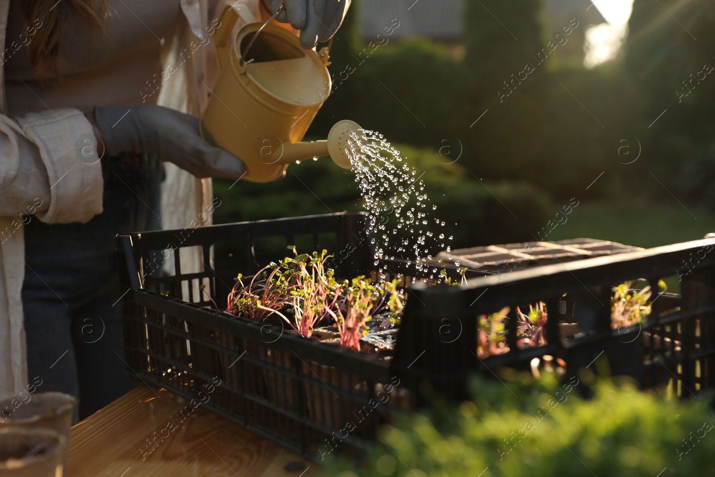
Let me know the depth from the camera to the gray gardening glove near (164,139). In camera coordinates, the gray gardening glove near (164,139) has a depth of 1039 millimetres.
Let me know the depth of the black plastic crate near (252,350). In camera coordinates, the black plastic crate near (252,350) has a depth of 777 millimetres.
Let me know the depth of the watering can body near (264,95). In camera coordinates, the watering can body near (264,95) has a depth of 980 millimetres.
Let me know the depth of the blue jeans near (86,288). In camera coordinates, the blue jeans near (86,288) has a depth of 1076 millimetres.
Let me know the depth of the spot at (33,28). In camera coordinates, the spot at (33,28) has a depth of 961 millimetres.
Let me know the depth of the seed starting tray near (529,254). In camera coordinates, the seed starting tray near (529,254) has a depth of 1221 millimetres.
